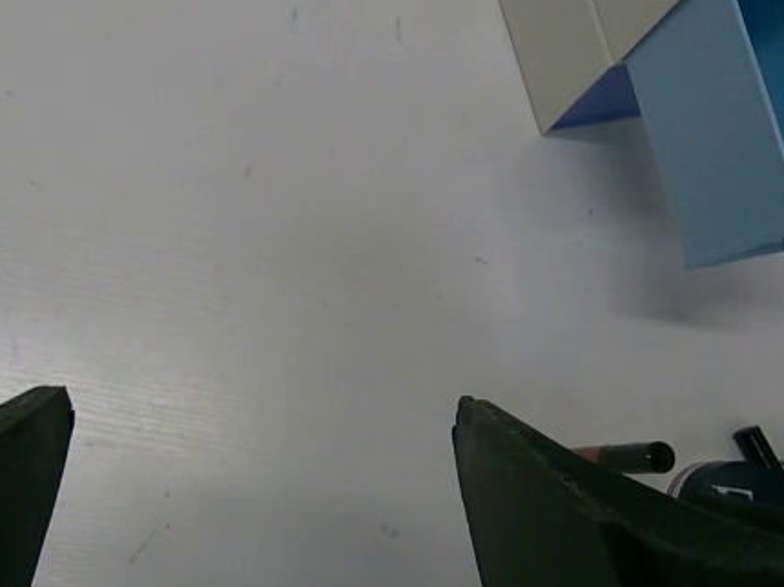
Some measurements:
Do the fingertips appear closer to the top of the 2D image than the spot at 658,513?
Yes.

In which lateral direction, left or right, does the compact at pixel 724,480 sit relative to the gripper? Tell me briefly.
Right!

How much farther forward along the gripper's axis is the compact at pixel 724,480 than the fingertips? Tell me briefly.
Around 9.6 centimeters to go.

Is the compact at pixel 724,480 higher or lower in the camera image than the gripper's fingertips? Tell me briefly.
The compact at pixel 724,480 is lower in the camera image.

